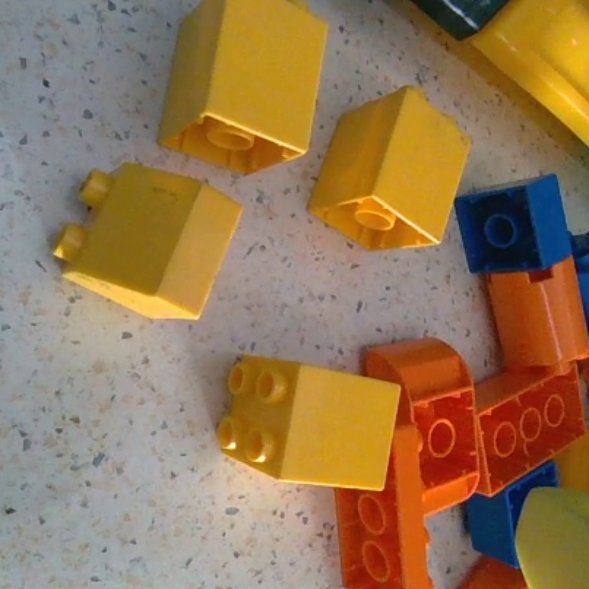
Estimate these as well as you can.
The lego at <322, 424> measures 3 cm across.
Measured end to end, the lego at <322, 424> is approximately 5 cm.
